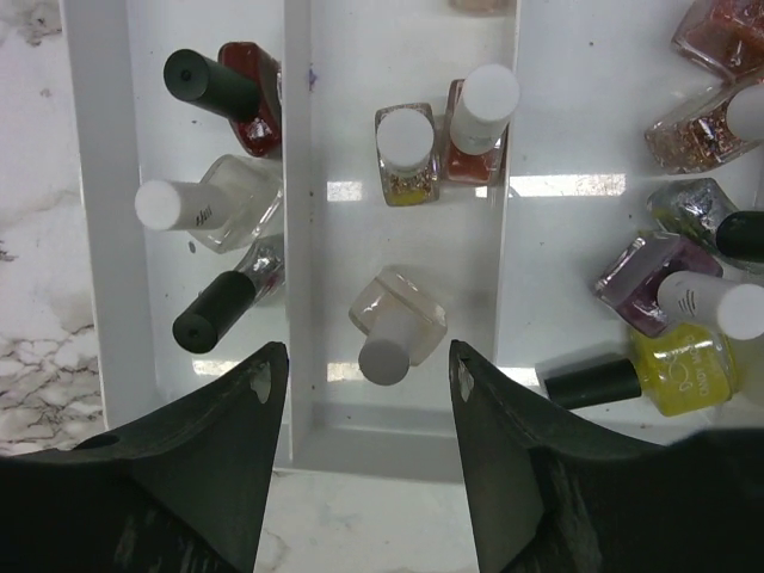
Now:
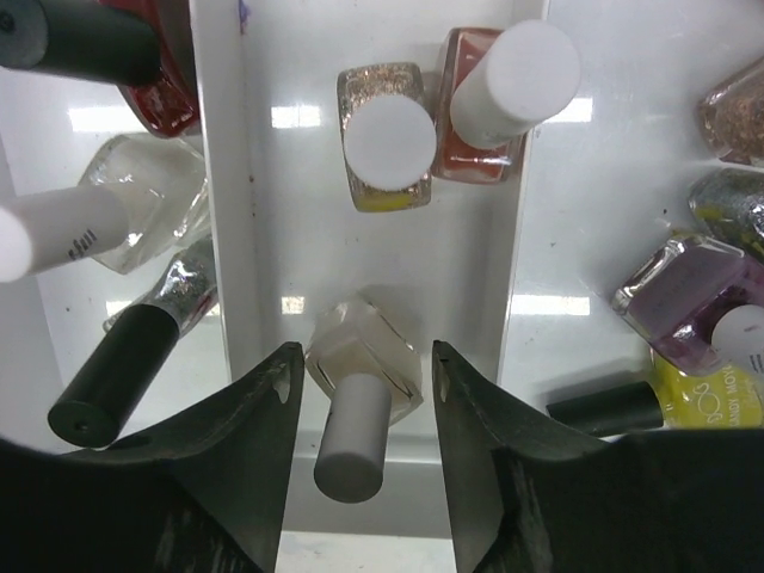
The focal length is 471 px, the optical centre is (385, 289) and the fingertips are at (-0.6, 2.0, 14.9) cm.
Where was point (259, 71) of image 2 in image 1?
[321, 117]
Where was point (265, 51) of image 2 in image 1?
[326, 103]
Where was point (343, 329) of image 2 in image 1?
[377, 288]
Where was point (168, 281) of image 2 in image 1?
[249, 260]
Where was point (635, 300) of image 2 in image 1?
[608, 285]
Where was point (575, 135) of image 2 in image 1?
[553, 159]
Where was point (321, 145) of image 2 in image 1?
[363, 167]
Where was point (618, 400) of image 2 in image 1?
[603, 373]
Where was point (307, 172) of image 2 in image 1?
[352, 187]
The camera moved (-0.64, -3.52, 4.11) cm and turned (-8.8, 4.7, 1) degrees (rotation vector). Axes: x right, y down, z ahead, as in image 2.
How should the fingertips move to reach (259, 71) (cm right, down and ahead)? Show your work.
Same point in image 1: (321, 117)
Lens distortion: small
With the camera's turn undone = (321, 117) rotated by (8.8, -4.7, -1) degrees = (271, 27)
Parallax in y = 27 - 71 = -44 px
Pixels from centre = 27 - 289 = -262 px
Depth = (focal length * move down - pixels from centre * move ahead) / parallax = (471 * (-3.52) - (-262) * 4.11) / (-44) = (-1657.92 - (-1076.82)) / (-44) = -581.1 / (-44) = 13.2 cm
Right of the camera = (x - centre x) * depth / focal length = (259 - 385) * 13.2 / 471 = -3.5 cm
Down from the camera = (y - centre y) * depth / focal length = (71 - 289) * 13.2 / 471 = -6.1 cm
Offset = (right, down, depth) - fingertips = (-3.5, -6.1, 13.2) - (-0.6, 2.0, 14.9) = (-2.9, -8.1, -1.7) cm
Would closing now pinch that exact spot? no
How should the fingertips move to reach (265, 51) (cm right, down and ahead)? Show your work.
Same point in image 1: (326, 103)
Lens distortion: small
With the camera's turn undone = (326, 103) rotated by (8.8, -4.7, -1) degrees = (276, 11)
Parallax in y = 11 - 51 = -40 px
Pixels from centre = 11 - 289 = -278 px
Depth = (focal length * move down - pixels from centre * move ahead) / parallax = (471 * (-3.52) - (-278) * 4.11) / (-40) = (-1657.92 - (-1142.58)) / (-40) = -515.34 / (-40) = 12.9 cm
Right of the camera = (x - centre x) * depth / focal length = (265 - 385) * 12.9 / 471 = -3.3 cm
Down from the camera = (y - centre y) * depth / focal length = (51 - 289) * 12.9 / 471 = -6.5 cm
Offset = (right, down, depth) - fingertips = (-3.3, -6.5, 12.9) - (-0.6, 2.0, 14.9) = (-2.7, -8.5, -2.0) cm
Would closing now pinch that exact spot? no
